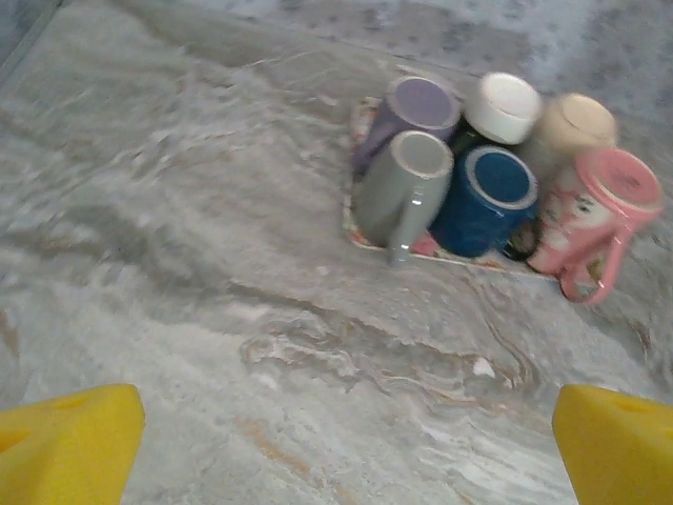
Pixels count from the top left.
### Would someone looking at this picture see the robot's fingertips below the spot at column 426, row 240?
yes

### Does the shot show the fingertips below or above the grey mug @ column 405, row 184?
below

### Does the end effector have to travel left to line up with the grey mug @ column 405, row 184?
no

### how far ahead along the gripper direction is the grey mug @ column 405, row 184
about 0.28 m

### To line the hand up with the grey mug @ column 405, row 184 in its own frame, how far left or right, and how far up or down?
0.05 m right and 0.03 m down

